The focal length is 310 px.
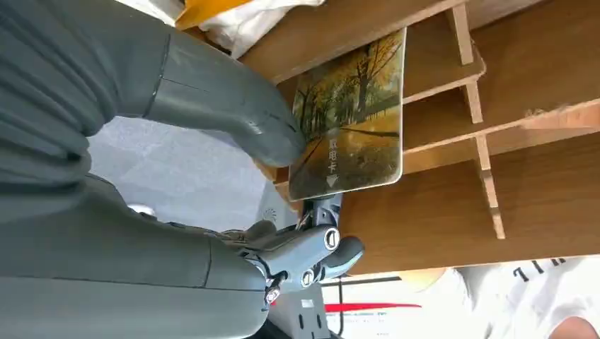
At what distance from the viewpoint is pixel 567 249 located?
157 millimetres

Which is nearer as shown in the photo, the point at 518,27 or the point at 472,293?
the point at 518,27

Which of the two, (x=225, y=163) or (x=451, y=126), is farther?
(x=225, y=163)

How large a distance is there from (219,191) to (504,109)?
95.53 inches

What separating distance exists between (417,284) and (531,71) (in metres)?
0.575

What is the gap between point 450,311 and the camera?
64.8 centimetres

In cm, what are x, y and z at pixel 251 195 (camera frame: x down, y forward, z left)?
(20.1, 254.5, 41.3)

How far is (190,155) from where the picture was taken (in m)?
1.912

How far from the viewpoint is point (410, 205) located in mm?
219

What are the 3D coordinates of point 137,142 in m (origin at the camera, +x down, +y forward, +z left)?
(-0.172, 1.771, 0.952)

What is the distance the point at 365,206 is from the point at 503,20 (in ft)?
0.475

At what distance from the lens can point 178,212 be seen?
115.62 inches

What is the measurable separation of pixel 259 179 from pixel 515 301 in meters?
1.781

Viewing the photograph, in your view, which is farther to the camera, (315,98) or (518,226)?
(518,226)

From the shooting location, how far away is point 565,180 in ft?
0.553

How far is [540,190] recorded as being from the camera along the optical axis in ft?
0.571

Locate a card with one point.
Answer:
(351,116)

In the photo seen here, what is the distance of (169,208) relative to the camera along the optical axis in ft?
9.264
